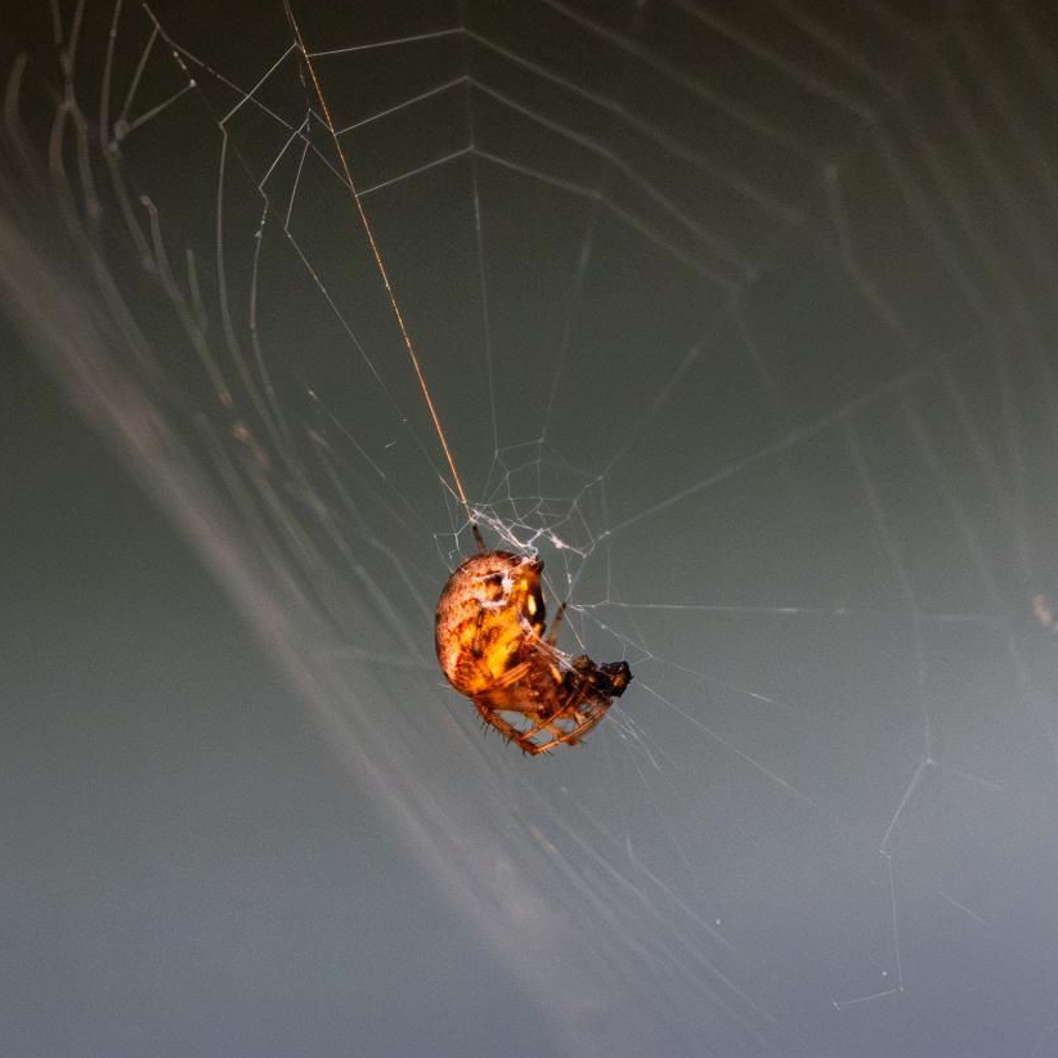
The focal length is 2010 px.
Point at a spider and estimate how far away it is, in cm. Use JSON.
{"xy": [518, 654], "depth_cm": 10.5}
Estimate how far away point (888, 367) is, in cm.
11.7
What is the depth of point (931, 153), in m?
0.111
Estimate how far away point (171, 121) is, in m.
0.114
